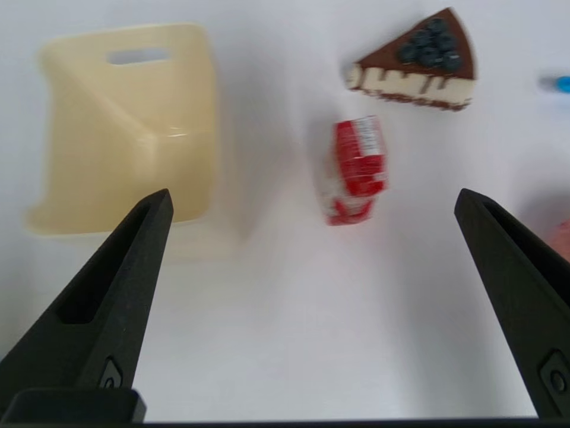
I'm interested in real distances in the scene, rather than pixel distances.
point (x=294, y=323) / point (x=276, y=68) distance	22.3 centimeters
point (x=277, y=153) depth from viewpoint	32.5 centimeters
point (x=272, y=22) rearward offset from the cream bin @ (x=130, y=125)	5.0 centimeters
